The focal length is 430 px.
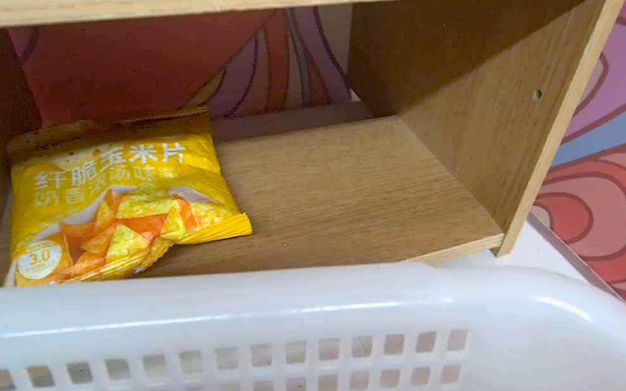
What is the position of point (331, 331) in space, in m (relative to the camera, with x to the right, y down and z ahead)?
(0.005, 0.037, 0.124)

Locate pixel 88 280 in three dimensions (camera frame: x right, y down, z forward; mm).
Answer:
(-111, 40, 214)

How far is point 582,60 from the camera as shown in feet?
0.67

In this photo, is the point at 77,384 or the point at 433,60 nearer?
the point at 77,384

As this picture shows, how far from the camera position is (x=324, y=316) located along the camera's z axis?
123 millimetres

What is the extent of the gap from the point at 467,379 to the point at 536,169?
0.496ft

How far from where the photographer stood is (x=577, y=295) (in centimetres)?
12.4

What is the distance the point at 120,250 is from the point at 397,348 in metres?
0.15

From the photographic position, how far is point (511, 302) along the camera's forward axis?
12.5 cm

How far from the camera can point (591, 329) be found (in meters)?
0.12

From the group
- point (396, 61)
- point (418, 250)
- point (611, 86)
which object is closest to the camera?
point (418, 250)

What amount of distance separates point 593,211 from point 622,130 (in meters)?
0.06

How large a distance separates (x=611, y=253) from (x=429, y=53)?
203 millimetres

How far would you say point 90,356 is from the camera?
112 millimetres

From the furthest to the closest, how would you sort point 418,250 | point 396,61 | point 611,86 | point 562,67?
point 396,61, point 611,86, point 418,250, point 562,67

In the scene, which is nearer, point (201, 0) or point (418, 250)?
point (201, 0)

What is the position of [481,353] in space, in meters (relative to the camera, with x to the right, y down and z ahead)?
(0.053, 0.046, 0.131)

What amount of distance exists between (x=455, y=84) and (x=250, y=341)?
23.9cm

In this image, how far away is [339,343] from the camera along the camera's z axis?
0.13 metres

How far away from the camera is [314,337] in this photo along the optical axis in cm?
12.3

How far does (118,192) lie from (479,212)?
0.23m

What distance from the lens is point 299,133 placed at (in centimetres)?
35.3

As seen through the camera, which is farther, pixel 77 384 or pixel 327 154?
pixel 327 154
